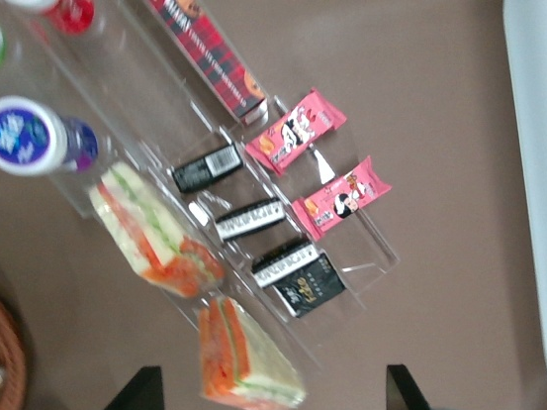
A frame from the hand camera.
Which way should the end effector shift to line up with the sandwich located at (246, 361), left or right?
left

gripper pushed 20cm where it points... still short of the sandwich located at (246, 361)? Yes or no?
no

